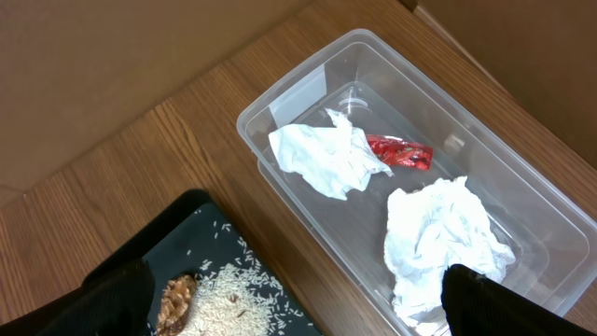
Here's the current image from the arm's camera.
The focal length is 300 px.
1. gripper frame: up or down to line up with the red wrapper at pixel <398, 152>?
down
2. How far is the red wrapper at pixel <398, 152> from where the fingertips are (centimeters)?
30.8
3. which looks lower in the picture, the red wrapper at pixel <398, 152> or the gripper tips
the gripper tips
